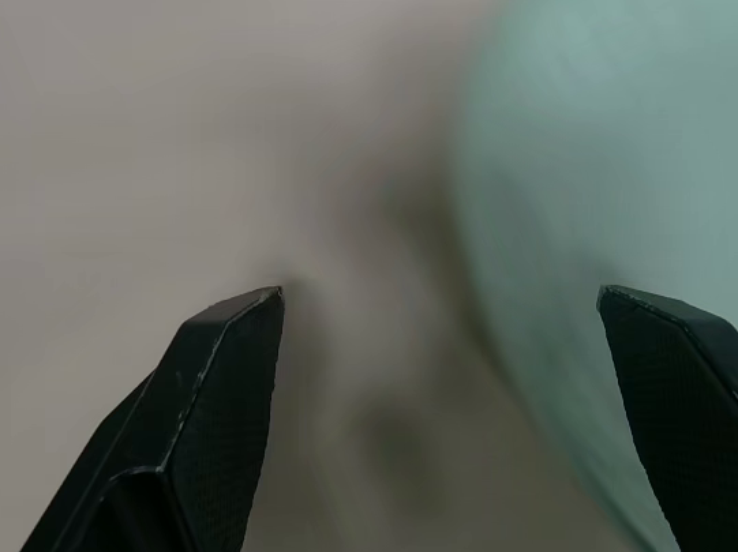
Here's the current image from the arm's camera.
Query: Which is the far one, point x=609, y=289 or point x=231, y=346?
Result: point x=609, y=289
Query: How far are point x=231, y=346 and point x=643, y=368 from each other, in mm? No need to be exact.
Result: 64
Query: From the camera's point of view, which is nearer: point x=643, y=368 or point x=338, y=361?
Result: point x=643, y=368
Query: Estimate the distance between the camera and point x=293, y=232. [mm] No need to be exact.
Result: 120
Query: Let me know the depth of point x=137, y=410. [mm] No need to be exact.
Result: 67
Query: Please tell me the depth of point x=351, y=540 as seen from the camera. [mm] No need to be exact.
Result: 96
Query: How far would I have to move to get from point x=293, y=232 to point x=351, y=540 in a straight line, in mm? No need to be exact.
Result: 63
